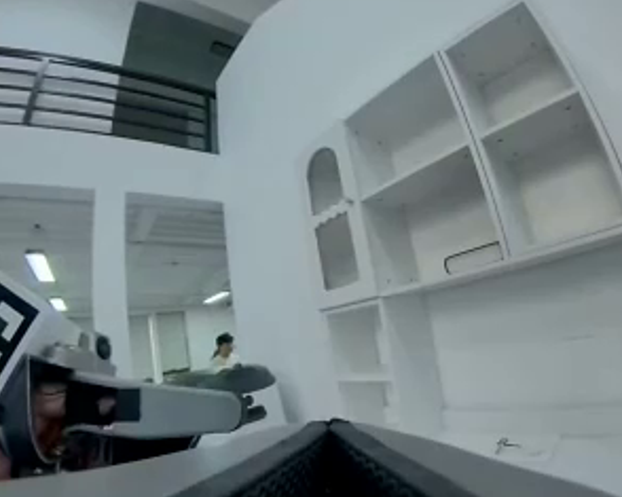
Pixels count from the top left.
Point to any shelves, then give the depth in millimeters. Not visible? Then just say "missing".
(x=502, y=201), 674 mm

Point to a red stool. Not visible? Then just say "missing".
missing

